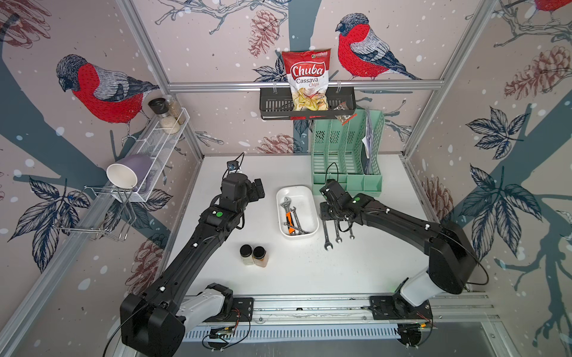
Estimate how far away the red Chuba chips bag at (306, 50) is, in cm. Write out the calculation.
Physical span ≈ 18.1 cm
Opposite edges: (281, 51), (330, 49)
Apparent span = √((330 - 281)² + (51 - 49)²) = 49 px
Focal length ≈ 220 px
Depth = focal length × physical span / apparent span = 220 × 18.1 / 49 = 81.3 cm
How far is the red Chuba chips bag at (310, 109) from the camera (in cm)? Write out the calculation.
Physical span ≈ 14.4 cm
Opposite edges: (293, 109), (327, 109)
Apparent span = 327 - 293 = 34 px
Depth = focal length × physical span / apparent span = 220 × 14.4 / 34 = 93.2 cm
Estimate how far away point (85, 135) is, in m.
0.614
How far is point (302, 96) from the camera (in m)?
0.876
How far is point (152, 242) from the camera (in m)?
0.871
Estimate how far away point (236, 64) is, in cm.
91.0
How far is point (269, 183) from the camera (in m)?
1.075
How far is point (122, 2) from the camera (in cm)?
70.8
